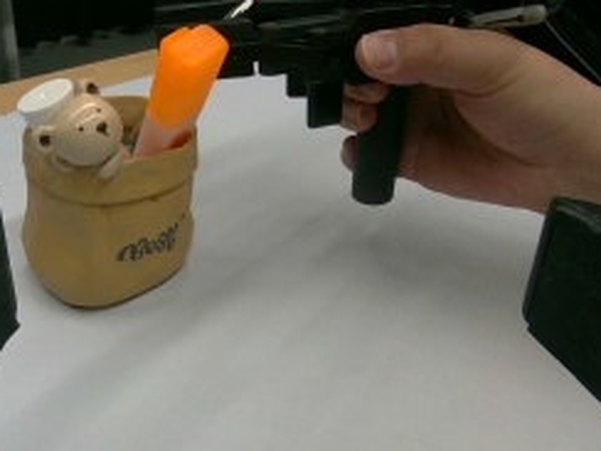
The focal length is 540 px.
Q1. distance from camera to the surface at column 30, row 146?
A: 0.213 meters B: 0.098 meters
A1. A

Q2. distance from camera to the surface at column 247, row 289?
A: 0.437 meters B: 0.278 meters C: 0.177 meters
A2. B

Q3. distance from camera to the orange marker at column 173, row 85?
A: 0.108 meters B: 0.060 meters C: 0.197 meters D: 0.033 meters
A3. C

